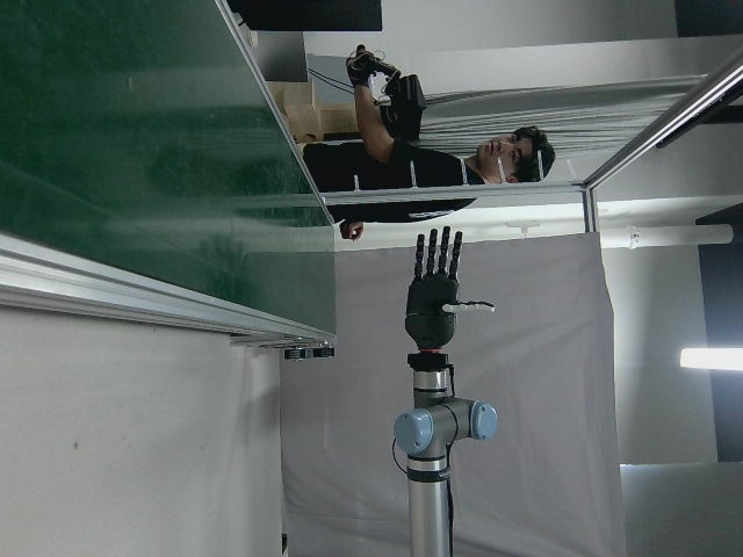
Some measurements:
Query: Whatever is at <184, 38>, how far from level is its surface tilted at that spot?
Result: 0°
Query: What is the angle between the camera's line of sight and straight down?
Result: 88°
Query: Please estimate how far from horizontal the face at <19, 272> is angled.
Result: 3°
